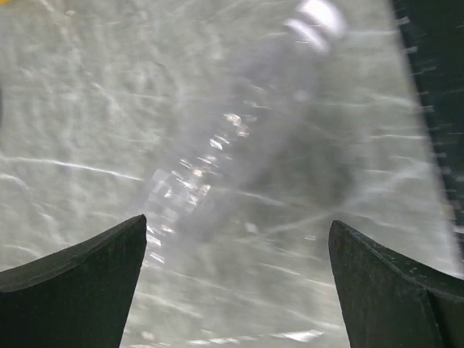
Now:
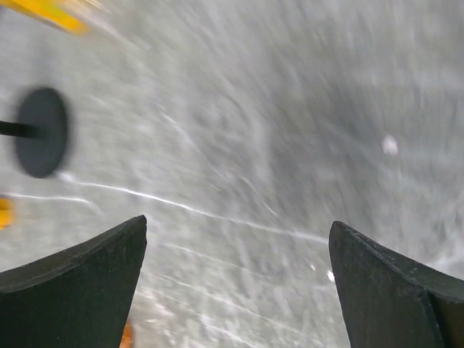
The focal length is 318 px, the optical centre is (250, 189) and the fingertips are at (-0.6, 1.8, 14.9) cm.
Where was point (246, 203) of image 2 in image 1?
[171, 164]
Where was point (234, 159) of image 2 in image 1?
[160, 121]
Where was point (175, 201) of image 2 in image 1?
[102, 168]
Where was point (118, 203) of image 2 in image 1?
[46, 176]
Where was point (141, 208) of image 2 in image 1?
[70, 178]
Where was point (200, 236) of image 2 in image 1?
[128, 201]
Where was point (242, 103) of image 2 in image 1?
[167, 66]
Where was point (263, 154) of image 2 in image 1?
[188, 115]
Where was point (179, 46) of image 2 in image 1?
[104, 11]
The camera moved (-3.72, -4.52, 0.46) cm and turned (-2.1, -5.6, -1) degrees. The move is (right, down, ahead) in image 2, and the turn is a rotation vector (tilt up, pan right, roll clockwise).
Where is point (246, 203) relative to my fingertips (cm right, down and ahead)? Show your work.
Same point in image 1: (171, 164)
Lens distortion: small
With the camera's turn undone = (171, 164) rotated by (2.1, 5.6, 1) degrees = (204, 152)
Disparity in y = 152 - 203 = -51 px
Pixels from centre = 152 - 189 = -37 px
Depth = (focal length * move down - pixels from centre * move ahead) / disparity = (318 * (-4.52) - (-37) * 0.46) / (-51) = (-1437.36 - (-17.02)) / (-51) = -1420.34 / (-51) = 27.8 cm
Right of the camera = (x - centre x) * depth / focal length = (246 - 250) * 27.8 / 318 = -0.3 cm
Down from the camera = (y - centre y) * depth / focal length = (203 - 189) * 27.8 / 318 = 1.2 cm
From the fingertips = (right, down, depth) - fingertips = (-0.3, 1.2, 27.8) - (-0.6, 1.8, 14.9) = (0.3, -0.6, 12.9) cm
Between the fingers? no
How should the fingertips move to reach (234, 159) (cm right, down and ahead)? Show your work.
Same point in image 1: (160, 121)
Lens distortion: small
With the camera's turn undone = (160, 121) rotated by (2.1, 5.6, 1) degrees = (193, 109)
Disparity in y = 109 - 159 = -50 px
Pixels from centre = 109 - 189 = -80 px
Depth = (focal length * move down - pixels from centre * move ahead) / disparity = (318 * (-4.52) - (-80) * 0.46) / (-50) = (-1437.36 - (-36.8)) / (-50) = -1400.56 / (-50) = 28.0 cm
Right of the camera = (x - centre x) * depth / focal length = (234 - 250) * 28.0 / 318 = -1.4 cm
Down from the camera = (y - centre y) * depth / focal length = (159 - 189) * 28.0 / 318 = -2.6 cm
From the fingertips = (right, down, depth) - fingertips = (-1.4, -2.6, 28.0) - (-0.6, 1.8, 14.9) = (-0.8, -4.4, 13.1) cm
Between the fingers? no
